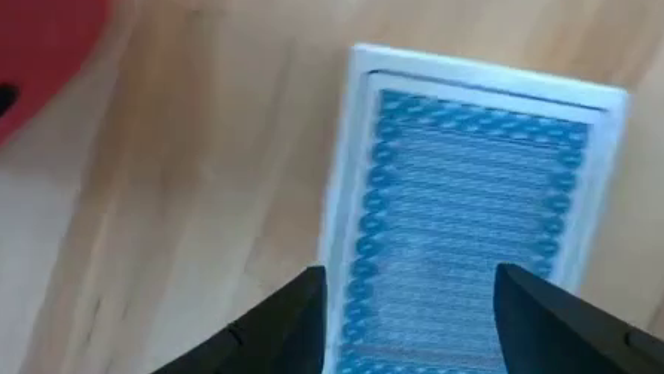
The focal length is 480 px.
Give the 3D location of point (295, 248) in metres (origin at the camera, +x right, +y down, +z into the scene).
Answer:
(-0.010, 0.017, 0.135)

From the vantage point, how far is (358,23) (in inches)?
4.80

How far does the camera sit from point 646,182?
0.132 metres

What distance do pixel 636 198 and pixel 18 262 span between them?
174 millimetres

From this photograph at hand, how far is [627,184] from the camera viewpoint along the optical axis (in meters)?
0.132

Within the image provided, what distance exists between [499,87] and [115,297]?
0.116m

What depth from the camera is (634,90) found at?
126 millimetres

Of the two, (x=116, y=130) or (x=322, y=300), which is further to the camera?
(x=116, y=130)

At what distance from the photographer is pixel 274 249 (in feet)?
0.444

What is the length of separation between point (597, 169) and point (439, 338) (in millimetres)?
60

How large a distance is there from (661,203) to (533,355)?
0.084 meters

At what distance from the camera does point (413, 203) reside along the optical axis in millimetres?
116

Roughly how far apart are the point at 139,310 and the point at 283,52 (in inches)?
3.22

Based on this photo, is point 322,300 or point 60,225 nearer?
point 322,300

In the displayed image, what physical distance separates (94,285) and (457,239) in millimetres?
99

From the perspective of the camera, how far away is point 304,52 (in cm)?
12.3

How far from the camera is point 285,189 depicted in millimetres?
132

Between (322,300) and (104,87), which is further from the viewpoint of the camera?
(104,87)

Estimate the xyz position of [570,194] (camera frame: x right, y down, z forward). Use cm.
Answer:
(6.1, 0.2, 11.9)

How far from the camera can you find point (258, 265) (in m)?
0.137

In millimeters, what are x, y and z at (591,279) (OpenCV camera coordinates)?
(79, 28, 139)
